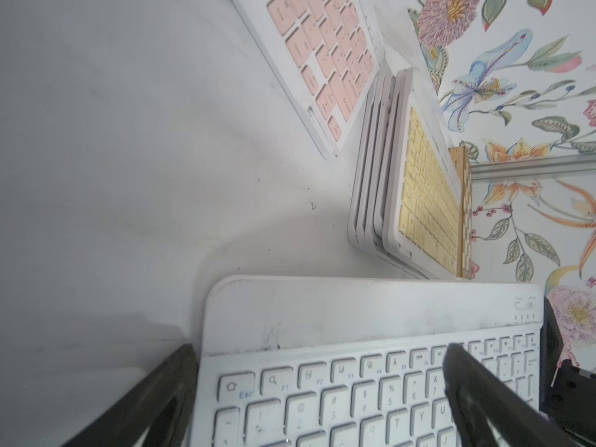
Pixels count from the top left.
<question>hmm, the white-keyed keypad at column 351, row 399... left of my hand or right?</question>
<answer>right</answer>
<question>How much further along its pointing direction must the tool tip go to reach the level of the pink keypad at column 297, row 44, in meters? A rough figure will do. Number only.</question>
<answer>0.11</answer>
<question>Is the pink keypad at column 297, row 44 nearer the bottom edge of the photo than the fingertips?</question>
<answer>No.</answer>
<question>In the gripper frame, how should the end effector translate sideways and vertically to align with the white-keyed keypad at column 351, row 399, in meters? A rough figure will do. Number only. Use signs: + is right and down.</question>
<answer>(0.01, 0.04)</answer>
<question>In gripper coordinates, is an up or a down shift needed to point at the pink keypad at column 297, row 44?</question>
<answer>up</answer>
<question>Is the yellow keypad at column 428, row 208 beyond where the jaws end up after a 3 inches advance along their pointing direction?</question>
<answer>Yes.</answer>
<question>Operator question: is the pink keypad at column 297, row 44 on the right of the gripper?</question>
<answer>No.</answer>
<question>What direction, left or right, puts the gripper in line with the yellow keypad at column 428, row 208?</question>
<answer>right</answer>
